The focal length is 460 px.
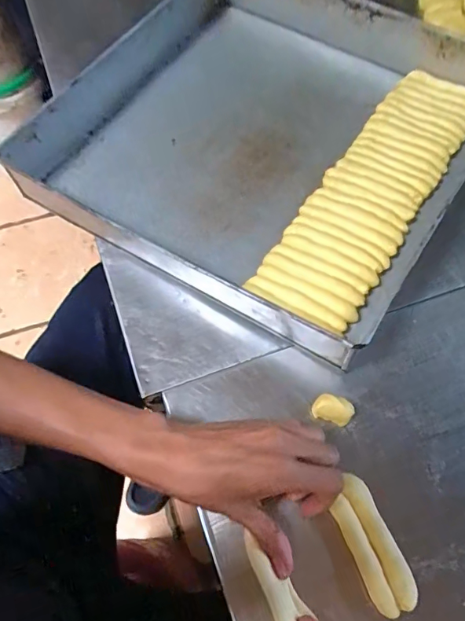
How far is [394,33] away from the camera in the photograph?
0.58m

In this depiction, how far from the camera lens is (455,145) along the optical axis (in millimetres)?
530

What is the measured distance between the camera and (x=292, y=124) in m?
0.58

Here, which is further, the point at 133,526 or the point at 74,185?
the point at 133,526

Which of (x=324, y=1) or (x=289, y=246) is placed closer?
(x=289, y=246)

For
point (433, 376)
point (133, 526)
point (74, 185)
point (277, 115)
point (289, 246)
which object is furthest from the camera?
point (133, 526)

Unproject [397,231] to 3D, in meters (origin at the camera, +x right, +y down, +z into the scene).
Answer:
(0.169, -0.079, 0.474)

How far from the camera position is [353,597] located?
1.047 ft

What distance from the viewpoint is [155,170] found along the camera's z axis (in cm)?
54.4

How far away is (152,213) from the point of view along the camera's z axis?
511mm

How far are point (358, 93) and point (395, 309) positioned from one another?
12.35 inches

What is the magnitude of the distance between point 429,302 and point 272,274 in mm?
154

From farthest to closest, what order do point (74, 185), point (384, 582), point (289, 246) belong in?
point (74, 185)
point (289, 246)
point (384, 582)

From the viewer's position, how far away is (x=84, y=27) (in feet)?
3.17

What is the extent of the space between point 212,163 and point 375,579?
0.45m

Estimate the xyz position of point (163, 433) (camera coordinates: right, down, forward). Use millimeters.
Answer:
(-51, 92, 335)

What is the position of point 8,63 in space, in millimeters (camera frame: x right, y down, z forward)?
(-585, -638, 1310)

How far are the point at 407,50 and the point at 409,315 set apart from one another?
0.35m

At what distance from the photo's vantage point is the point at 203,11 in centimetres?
64.9

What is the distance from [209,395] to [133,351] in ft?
0.29

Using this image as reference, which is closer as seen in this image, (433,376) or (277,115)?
(433,376)

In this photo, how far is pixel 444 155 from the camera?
0.52 meters

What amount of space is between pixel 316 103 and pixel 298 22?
0.354 feet
